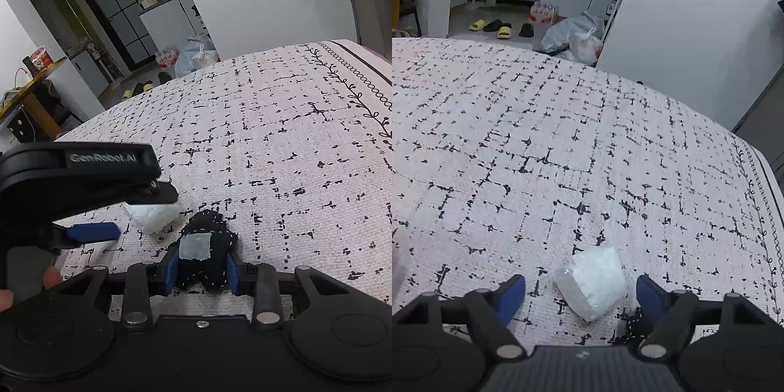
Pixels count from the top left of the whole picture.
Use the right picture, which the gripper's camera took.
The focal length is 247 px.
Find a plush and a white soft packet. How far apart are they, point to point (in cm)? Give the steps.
Plush: at (635, 325), depth ≈ 16.3 cm
White soft packet: at (592, 283), depth ≈ 14.5 cm
Gap in the image plane ≈ 4.9 cm
Depth gap = 16.3 - 14.5 = 1.8 cm
Distance = √(gap in the image plane² + depth gap²) = √(4.9² + 1.8²) = 5.2 cm
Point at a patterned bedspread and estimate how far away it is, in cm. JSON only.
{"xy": [551, 148], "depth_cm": 22.8}
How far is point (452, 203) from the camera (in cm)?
17.0
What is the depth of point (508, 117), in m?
0.239
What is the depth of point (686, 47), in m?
0.924
